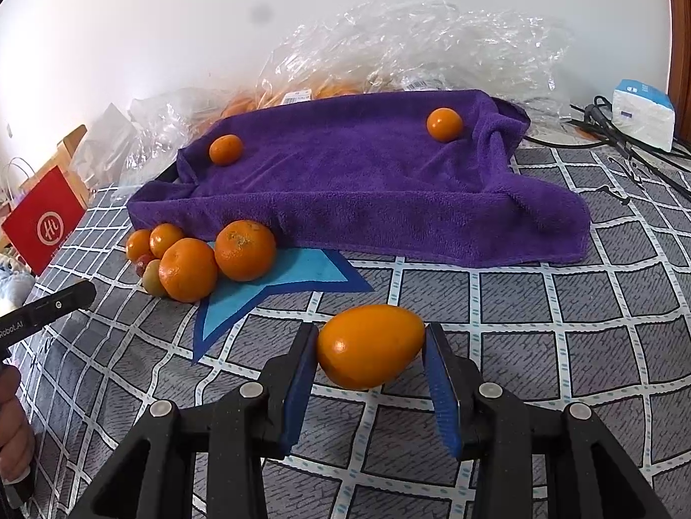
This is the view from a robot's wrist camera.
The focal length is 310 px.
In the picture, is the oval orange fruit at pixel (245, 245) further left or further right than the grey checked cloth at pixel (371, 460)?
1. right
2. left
2.
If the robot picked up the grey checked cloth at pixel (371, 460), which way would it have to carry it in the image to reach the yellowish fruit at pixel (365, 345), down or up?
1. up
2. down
1.
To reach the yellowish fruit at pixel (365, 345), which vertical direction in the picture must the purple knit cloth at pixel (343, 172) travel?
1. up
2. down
2.
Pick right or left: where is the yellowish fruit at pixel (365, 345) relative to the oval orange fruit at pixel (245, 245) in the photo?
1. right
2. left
1.
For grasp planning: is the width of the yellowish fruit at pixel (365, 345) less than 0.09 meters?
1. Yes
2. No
1.
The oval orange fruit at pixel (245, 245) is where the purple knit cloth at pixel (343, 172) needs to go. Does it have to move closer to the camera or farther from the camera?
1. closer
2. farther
1.
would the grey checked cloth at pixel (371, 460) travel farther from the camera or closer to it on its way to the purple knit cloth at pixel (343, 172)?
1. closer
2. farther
2.
